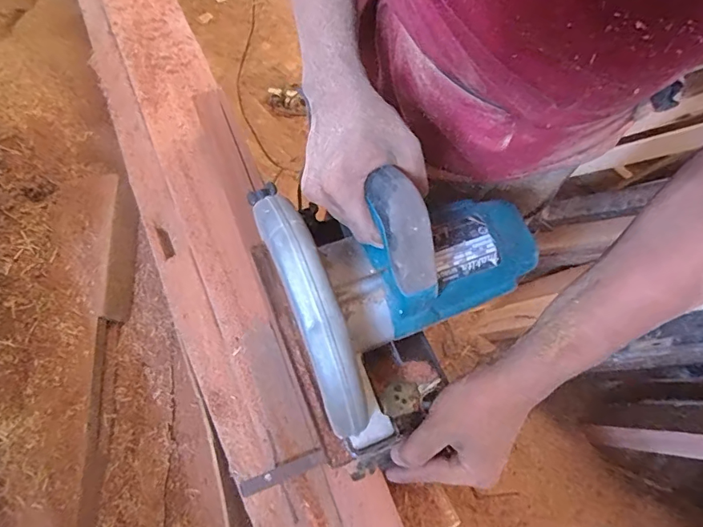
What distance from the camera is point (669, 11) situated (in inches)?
8.99

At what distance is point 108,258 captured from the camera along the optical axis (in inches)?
31.31

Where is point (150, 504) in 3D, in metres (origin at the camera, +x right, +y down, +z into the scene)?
(-0.334, 0.399, 0.734)

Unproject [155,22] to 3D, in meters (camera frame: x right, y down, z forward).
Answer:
(-0.341, -0.420, 0.772)

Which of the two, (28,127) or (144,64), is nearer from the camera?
(144,64)

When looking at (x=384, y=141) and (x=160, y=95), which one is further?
(x=160, y=95)

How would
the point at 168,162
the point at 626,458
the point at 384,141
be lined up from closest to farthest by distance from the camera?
the point at 384,141 → the point at 168,162 → the point at 626,458

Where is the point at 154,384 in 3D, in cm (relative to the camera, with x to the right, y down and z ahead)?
(-34.6, 21.1, 77.8)

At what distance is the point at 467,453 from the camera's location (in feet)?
1.169

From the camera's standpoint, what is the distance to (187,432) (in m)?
0.753

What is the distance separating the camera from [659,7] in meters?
0.227

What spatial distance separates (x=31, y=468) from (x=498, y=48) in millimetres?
860

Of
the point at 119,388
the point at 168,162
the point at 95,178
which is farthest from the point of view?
the point at 95,178

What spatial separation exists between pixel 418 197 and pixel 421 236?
0.026m

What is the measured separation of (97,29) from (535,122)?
883mm

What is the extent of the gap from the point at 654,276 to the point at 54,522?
2.741ft

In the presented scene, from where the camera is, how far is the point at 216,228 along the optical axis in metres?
0.592

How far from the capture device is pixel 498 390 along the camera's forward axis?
353 millimetres

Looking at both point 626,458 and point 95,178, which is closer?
point 95,178

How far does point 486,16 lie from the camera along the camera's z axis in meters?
0.276

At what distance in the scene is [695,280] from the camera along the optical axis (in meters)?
0.304

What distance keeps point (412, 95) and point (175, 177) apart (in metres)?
0.355

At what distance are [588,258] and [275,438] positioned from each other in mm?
919
